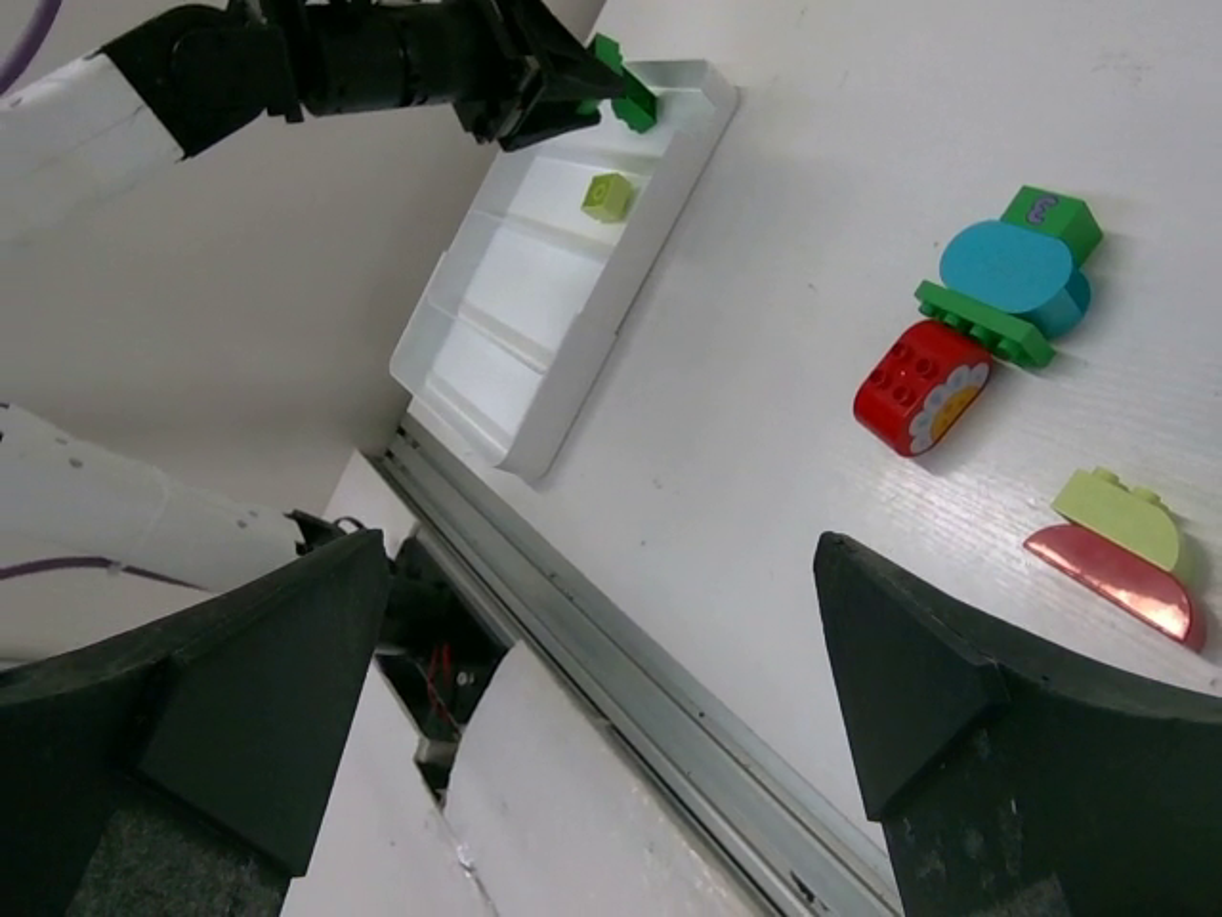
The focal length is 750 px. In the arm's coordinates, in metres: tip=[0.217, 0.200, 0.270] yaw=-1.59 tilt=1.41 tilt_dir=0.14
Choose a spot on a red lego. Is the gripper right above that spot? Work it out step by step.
Red lego: at (930, 373)
Spot straight below the gripper: (1039, 696)
Offset right in the picture ≈ -0.001 m
Offset up in the picture ≈ 0.138 m
Picture right, in the arm's axes = (cos(yaw), sin(yaw)) = (cos(-1.59), sin(-1.59)) = (-0.019, -1.000)
Picture up, in the arm's axes = (-sin(yaw), cos(yaw)) = (1.000, -0.019)
Move = offset right × picture right + offset up × picture up = -0.001 × (-0.019, -1.000) + 0.138 × (1.000, -0.019) = (0.138, -0.002) m
New position = tip + move = (0.217, 0.200) + (0.138, -0.002) = (0.355, 0.198) m
Distance to move = √(0.138² + (-0.002)²) = 0.138 m
Lined up (within 0.02 m)? 0.138 ≥ 0.02, so no
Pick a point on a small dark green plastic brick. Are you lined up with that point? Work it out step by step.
Small dark green plastic brick: at (1012, 339)
Spot straight below the gripper: (1039, 696)
Offset right in the picture ≈ 0.034 m, ignoring height (the point only appears left of the landing spot because of the viewpoint)
Offset up in the picture ≈ 0.146 m
Picture right, in the arm's axes = (cos(yaw), sin(yaw)) = (cos(-1.59), sin(-1.59)) = (-0.019, -1.000)
Picture up, in the arm's axes = (-sin(yaw), cos(yaw)) = (1.000, -0.019)
Move = offset right × picture right + offset up × picture up = 0.034 × (-0.019, -1.000) + 0.146 × (1.000, -0.019) = (0.145, -0.037) m
New position = tip + move = (0.217, 0.200) + (0.145, -0.037) = (0.362, 0.163) m
Distance to move = √(0.145² + (-0.037)²) = 0.150 m
Lined up (within 0.02 m)? 0.150 ≥ 0.02, so no
